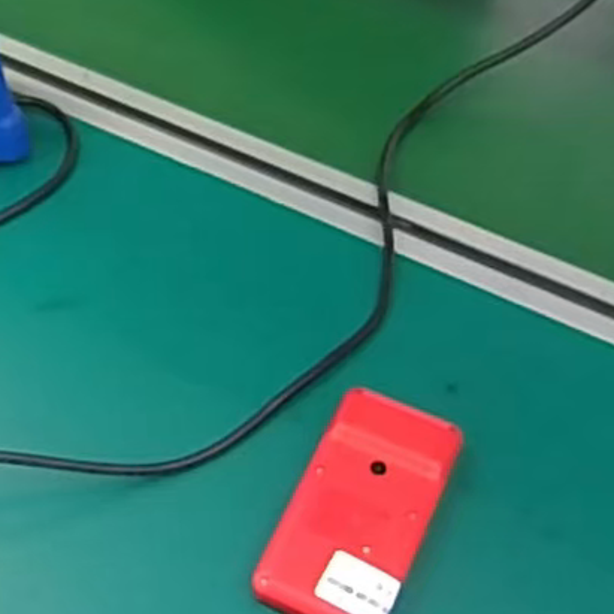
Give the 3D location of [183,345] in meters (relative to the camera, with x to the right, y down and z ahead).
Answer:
(-0.068, 0.022, 0.535)

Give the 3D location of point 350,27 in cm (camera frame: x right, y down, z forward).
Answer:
(3.6, -25.0, 95.0)

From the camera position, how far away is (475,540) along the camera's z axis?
0.468m

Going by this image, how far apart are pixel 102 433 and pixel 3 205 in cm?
16.7

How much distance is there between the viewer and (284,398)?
0.510m

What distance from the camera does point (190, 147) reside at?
60.9 cm

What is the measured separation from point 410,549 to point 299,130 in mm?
631

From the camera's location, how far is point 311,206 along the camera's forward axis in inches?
23.02

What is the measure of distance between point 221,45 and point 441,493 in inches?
25.85

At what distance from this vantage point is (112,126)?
61.0 cm

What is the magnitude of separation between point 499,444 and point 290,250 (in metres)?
0.162

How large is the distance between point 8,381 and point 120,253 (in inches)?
4.08

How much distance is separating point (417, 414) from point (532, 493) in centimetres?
6.7

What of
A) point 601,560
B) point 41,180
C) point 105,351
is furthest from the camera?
point 41,180

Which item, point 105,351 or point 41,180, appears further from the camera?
point 41,180

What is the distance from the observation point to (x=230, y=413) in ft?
1.655

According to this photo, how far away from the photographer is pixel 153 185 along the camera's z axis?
1.943ft

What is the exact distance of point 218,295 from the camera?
55.4 centimetres

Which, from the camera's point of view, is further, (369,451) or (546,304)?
(546,304)

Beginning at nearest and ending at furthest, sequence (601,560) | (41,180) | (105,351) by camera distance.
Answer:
(601,560) → (105,351) → (41,180)

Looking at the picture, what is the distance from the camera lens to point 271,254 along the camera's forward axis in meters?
0.567

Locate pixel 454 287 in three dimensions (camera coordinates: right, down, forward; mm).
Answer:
(80, -9, 561)
